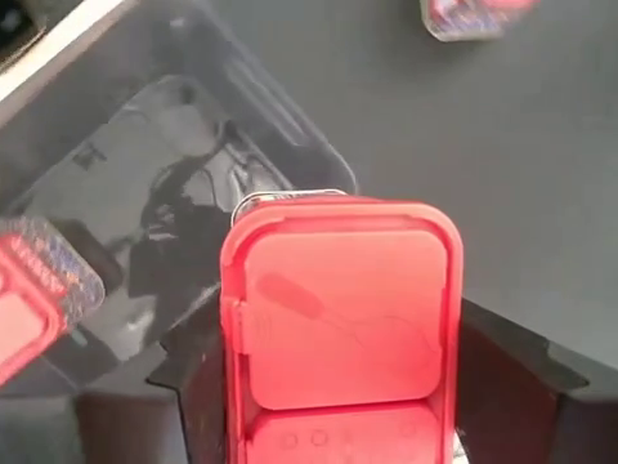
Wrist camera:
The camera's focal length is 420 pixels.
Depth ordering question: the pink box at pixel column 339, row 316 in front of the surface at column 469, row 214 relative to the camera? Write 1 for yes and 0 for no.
1
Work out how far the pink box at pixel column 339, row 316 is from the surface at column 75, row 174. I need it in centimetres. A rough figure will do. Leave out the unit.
22
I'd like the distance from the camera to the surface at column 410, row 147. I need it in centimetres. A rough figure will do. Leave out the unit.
30
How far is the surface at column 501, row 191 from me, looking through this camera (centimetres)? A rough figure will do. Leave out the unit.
32
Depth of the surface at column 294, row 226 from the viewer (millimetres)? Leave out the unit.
77
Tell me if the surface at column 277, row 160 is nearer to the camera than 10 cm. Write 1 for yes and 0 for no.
0
